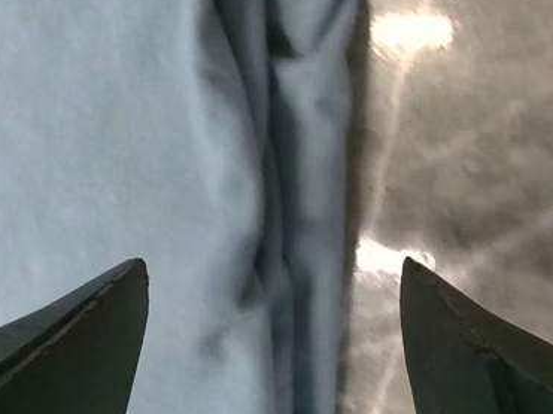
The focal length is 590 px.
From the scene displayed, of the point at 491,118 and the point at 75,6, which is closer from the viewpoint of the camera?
the point at 491,118

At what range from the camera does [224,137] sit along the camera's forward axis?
6.12 inches

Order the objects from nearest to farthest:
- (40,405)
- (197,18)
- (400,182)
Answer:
(40,405)
(197,18)
(400,182)

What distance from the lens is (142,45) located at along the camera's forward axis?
16.3cm

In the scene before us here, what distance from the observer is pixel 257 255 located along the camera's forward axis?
170 mm

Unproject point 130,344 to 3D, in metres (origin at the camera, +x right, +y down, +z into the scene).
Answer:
(-0.033, 0.032, 0.136)

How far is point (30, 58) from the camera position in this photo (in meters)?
0.19

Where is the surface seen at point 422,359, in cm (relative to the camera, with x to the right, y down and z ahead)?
(3.0, 3.2, 12.0)

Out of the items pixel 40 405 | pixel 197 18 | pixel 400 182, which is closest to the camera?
pixel 40 405

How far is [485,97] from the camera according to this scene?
148 mm

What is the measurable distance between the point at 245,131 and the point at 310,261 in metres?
0.05

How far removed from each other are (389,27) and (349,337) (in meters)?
0.10

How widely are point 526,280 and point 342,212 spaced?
54 millimetres

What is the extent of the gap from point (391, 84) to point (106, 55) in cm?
8.2

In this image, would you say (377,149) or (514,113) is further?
(377,149)

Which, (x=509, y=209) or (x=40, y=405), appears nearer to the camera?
(x=40, y=405)

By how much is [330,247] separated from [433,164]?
0.04 m

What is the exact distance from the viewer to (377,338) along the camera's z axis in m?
0.18

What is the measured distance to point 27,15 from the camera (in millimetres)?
181

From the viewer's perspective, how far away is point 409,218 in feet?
0.55

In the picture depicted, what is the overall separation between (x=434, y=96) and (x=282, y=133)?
0.140 ft

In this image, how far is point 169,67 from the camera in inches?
6.25

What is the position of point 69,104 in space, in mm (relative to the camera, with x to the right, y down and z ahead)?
(-65, -32, 184)
